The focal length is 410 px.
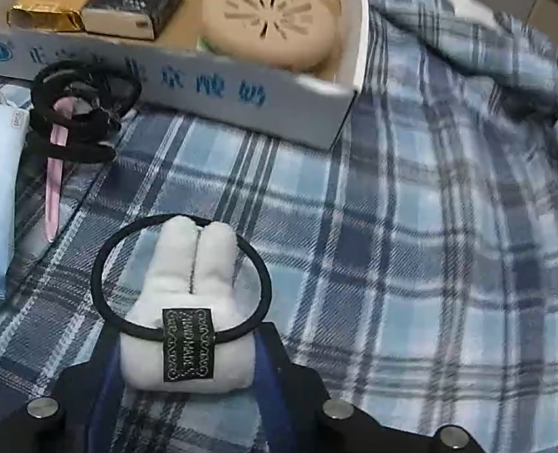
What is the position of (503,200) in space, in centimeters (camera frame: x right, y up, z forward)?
(13.1, 1.4, 20.7)

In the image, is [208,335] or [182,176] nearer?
[208,335]

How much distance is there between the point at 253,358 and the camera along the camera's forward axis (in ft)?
0.366

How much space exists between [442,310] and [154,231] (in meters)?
0.125

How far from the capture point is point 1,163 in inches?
4.70

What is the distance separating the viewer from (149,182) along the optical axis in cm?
16.7

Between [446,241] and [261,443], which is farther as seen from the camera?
[446,241]

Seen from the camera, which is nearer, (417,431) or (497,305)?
(417,431)

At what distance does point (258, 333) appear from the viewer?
11.2 centimetres

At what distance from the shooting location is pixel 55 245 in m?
0.142

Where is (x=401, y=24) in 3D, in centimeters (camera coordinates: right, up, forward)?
(10.5, 15.6, 28.3)

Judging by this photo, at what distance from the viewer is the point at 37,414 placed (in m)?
0.065

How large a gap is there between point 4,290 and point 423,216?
0.598 ft

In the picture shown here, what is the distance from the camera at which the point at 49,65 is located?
0.522 ft

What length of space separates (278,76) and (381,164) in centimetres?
7.2

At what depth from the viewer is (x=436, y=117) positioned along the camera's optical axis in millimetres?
227

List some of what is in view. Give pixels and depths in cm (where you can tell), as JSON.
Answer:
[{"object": "cardboard box", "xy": [343, 86], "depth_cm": 16.4}, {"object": "black hair ties", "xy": [80, 106]}]

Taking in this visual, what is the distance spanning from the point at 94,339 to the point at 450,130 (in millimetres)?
211
